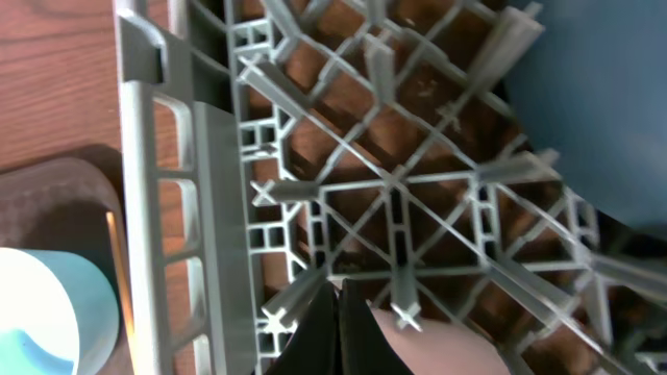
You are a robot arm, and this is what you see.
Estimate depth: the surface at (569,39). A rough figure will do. 13 cm.
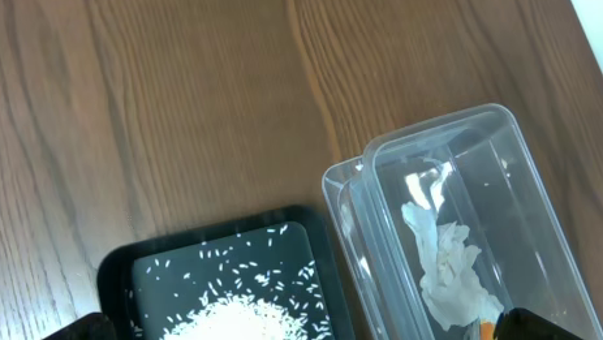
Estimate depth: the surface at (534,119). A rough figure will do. 48 cm.
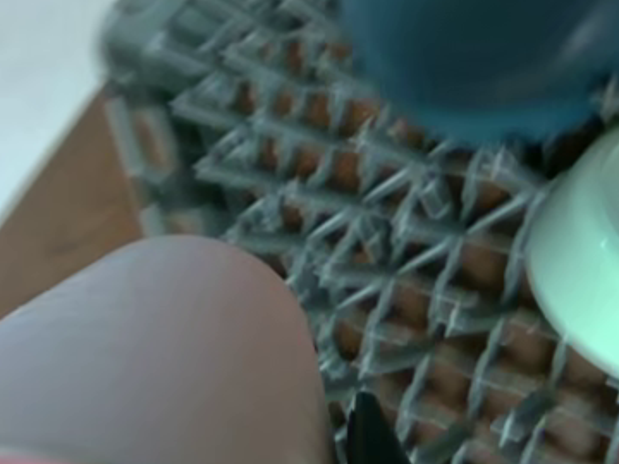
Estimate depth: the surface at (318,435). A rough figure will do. 8 cm.
